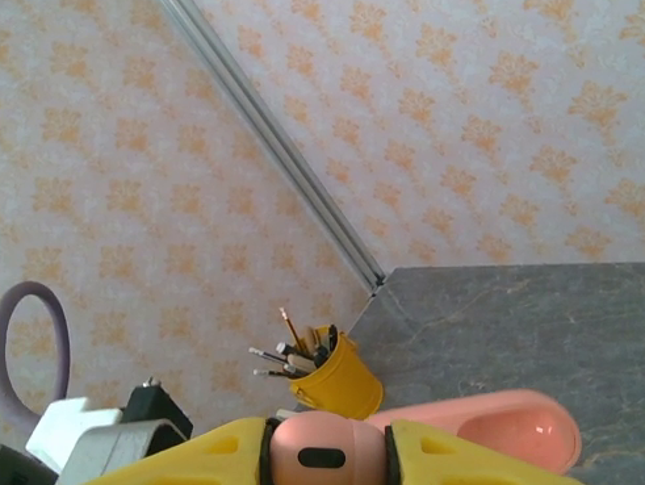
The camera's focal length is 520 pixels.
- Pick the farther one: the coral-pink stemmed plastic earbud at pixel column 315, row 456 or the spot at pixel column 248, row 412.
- the spot at pixel column 248, row 412
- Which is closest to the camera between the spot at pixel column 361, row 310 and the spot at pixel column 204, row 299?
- the spot at pixel column 204, row 299
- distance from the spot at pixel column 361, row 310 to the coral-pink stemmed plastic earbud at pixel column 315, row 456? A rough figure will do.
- 37 inches
